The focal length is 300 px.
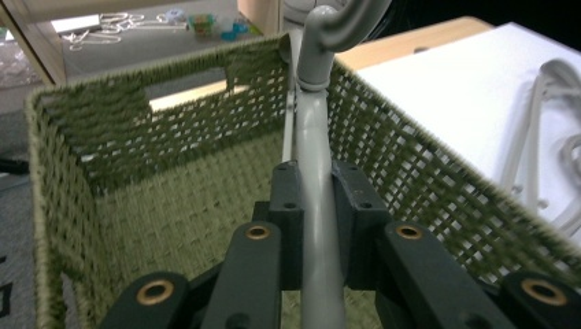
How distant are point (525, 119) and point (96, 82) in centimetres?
55.1

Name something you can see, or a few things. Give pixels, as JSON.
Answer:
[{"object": "grey plastic hanger", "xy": [317, 226]}]

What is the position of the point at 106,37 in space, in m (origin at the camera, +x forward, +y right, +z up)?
(1.778, -1.112, 0.765)

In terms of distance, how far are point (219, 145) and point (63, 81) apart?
63.65 inches

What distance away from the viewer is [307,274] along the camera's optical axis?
3.32 inches

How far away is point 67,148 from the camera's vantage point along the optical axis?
0.260m

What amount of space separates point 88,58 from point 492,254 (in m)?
2.010

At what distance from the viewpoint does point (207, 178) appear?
0.323 m

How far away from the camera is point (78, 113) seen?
9.94 inches

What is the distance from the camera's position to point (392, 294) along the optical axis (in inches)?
2.78

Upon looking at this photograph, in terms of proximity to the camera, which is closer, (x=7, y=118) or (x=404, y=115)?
(x=404, y=115)

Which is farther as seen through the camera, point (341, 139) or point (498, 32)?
point (498, 32)

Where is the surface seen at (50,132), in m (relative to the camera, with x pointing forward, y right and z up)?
(0.231, -0.189, 0.025)

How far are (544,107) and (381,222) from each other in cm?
55.0

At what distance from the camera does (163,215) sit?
0.290 metres

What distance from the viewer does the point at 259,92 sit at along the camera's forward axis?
1.135 ft

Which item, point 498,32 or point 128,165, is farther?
point 498,32

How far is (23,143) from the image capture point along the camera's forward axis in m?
1.209
